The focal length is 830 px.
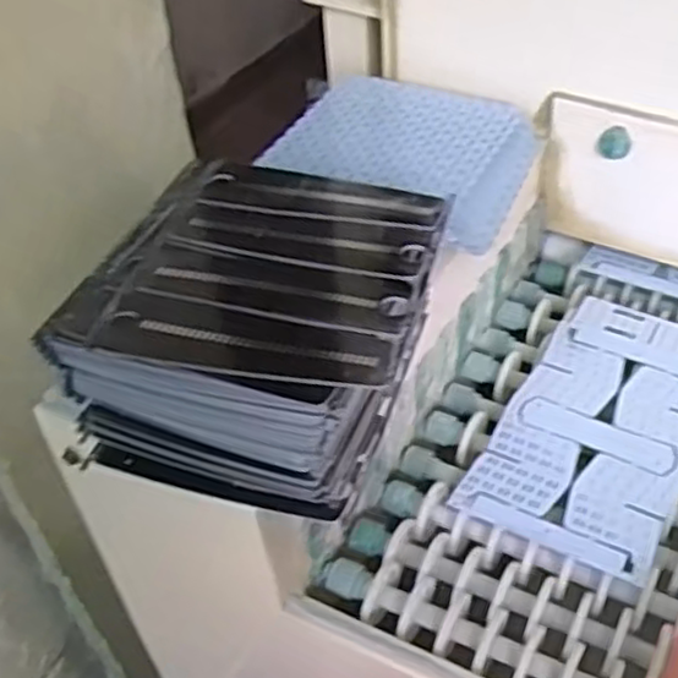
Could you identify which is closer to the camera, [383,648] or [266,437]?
[266,437]

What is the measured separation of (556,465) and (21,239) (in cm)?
51.2

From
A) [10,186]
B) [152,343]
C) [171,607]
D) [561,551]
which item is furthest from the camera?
[10,186]

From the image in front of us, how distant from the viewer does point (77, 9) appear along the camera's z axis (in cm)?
75.9

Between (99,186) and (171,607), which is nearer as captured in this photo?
(171,607)

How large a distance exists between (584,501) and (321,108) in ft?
1.168

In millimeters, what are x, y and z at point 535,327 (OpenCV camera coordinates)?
(160, -9, 668)

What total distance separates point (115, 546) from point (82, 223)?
0.373m

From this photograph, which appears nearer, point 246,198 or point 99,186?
point 246,198

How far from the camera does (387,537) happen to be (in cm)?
52.6

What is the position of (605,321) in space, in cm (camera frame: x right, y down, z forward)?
(21.2, -1.4, 64.7)

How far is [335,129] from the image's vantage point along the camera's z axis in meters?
0.637

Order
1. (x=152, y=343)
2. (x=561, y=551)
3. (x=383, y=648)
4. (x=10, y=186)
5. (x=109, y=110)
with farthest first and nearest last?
(x=109, y=110) > (x=10, y=186) > (x=561, y=551) > (x=383, y=648) > (x=152, y=343)

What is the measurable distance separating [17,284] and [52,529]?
11.79 inches

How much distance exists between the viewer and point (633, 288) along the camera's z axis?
0.692 metres

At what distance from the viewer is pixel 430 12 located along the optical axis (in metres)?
0.678

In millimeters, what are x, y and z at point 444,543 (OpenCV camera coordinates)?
(66, 129, 508)

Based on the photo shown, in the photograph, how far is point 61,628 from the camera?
1024mm

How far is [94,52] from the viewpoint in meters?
0.793

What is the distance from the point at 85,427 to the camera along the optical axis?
1.520 feet

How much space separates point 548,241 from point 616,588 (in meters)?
0.372

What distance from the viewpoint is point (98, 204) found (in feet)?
2.773

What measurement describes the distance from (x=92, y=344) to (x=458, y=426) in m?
0.290
